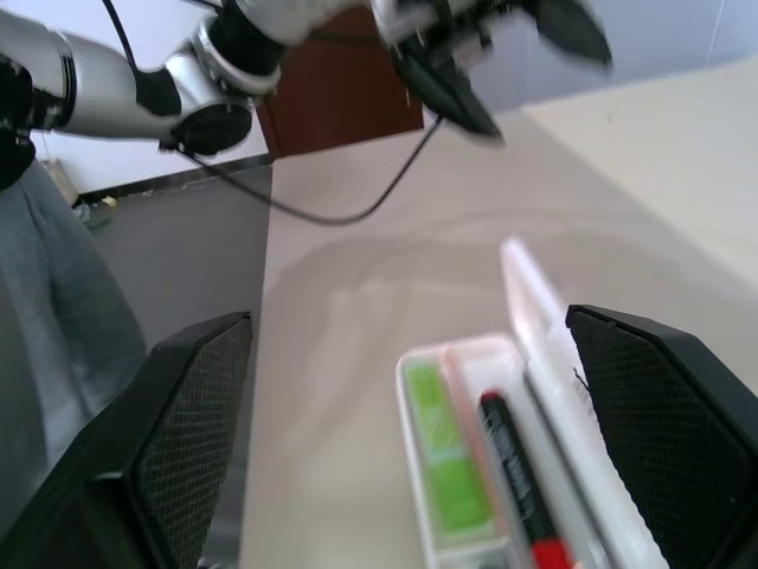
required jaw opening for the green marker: 2.7 centimetres
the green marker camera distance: 25.6 centimetres
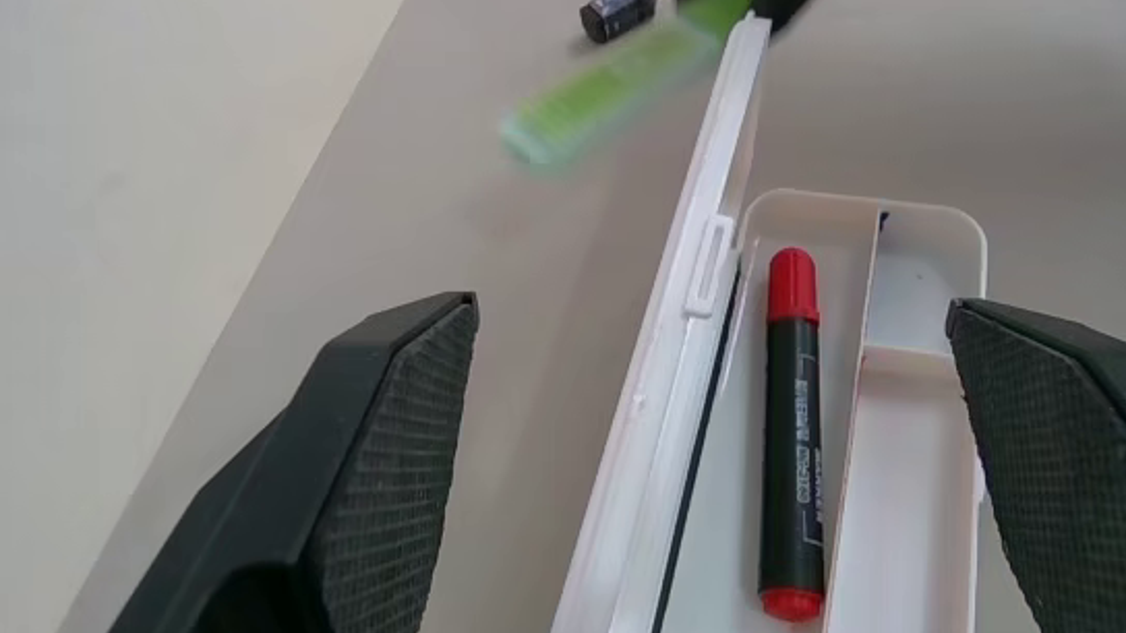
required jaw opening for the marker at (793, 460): 1.6 centimetres
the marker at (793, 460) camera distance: 24.8 centimetres
